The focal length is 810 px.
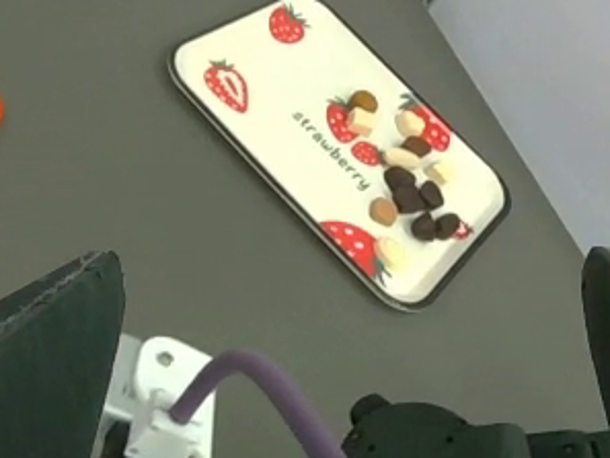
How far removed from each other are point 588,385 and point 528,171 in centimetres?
27.6

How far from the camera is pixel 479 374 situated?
759 mm

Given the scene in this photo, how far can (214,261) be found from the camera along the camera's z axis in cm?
69.0

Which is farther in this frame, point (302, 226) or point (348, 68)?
point (348, 68)

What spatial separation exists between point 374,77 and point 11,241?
0.47 meters

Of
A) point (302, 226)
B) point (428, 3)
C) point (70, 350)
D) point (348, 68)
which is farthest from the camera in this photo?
point (428, 3)

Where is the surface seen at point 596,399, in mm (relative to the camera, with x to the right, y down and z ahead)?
(297, 172, 814)

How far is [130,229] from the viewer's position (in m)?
0.67

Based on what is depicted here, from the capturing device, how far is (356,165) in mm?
832

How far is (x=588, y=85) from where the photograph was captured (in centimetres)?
94.9

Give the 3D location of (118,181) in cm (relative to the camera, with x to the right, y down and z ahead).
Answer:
(-15.8, -4.1, 68.8)

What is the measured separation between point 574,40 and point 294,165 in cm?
41.3

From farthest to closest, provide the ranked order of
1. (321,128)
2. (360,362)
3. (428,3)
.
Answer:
(428,3) → (321,128) → (360,362)

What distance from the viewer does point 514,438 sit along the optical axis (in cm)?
27.6

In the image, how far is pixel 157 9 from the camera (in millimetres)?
820

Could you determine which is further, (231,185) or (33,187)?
(231,185)

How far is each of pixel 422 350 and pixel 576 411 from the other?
0.18m

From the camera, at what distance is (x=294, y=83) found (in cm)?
85.5

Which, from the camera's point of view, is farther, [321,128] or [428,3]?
[428,3]

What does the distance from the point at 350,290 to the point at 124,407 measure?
0.48 m

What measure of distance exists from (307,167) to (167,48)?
0.18 m

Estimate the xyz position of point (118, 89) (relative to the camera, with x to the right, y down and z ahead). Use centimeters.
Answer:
(-17.1, -12.9, 74.0)

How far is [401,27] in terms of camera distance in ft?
3.32
